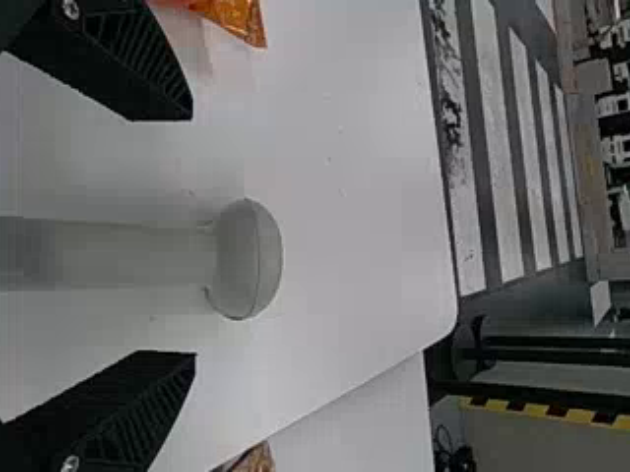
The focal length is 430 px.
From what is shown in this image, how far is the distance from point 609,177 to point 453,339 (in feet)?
26.20

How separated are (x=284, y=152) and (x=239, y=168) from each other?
50mm

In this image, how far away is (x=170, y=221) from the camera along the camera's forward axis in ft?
0.88

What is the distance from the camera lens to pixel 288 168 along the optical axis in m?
0.35

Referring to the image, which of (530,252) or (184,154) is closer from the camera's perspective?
(184,154)

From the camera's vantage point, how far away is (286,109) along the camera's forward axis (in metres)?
0.36

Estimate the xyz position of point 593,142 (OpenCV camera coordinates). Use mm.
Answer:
(4463, -1503, 6431)

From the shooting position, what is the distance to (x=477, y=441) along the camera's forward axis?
2.13 metres

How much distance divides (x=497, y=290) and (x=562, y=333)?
6.293ft

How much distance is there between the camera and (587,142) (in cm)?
615.6

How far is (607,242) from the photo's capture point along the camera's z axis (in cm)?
628.9

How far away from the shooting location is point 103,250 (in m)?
0.20

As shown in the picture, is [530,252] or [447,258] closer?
[447,258]

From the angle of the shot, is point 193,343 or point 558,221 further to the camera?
point 558,221

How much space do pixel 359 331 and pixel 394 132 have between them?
231 millimetres

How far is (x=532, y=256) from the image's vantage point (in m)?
3.54

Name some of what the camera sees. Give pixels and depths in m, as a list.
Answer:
- scanner (251, 260): 0.219 m

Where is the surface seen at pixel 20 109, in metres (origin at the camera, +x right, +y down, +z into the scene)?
(-0.140, -0.061, 0.217)
